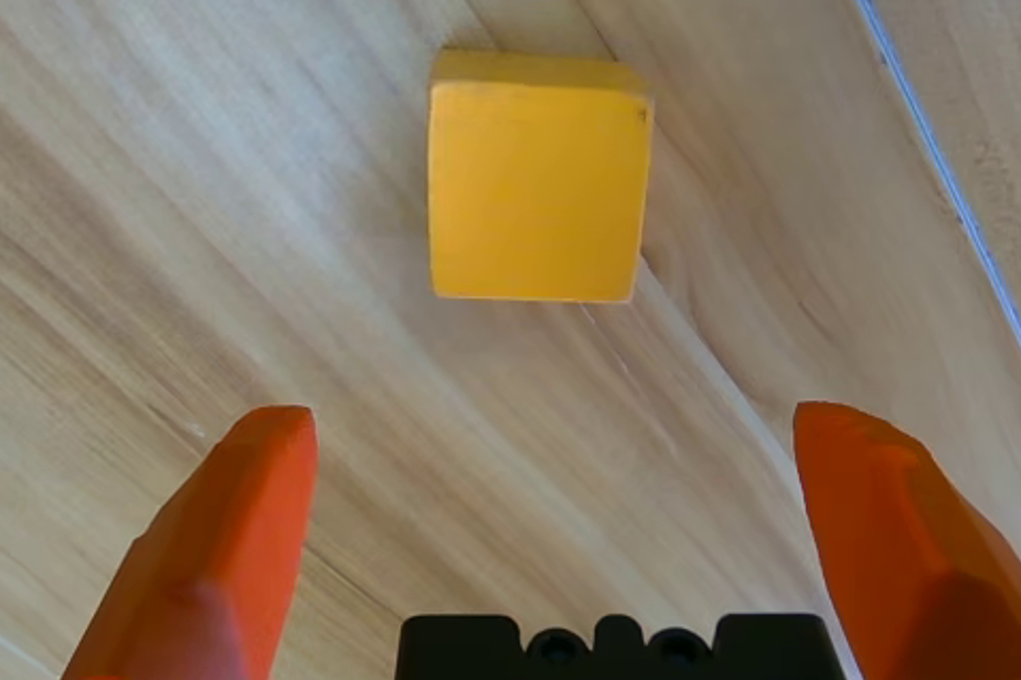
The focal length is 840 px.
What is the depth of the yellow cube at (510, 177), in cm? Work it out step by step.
Actual size ~ 3.8 cm
Opposite edges: (427, 171), (646, 187)
Apparent size = sqrt((646 - 427)**2 + (187 - 171)**2) = 220 px
Distance = focal length * actual size / apparent size = 840 * 3.8 / 220 = 14.5 cm
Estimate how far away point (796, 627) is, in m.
0.081
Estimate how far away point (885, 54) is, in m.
0.176
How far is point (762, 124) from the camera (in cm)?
18.2
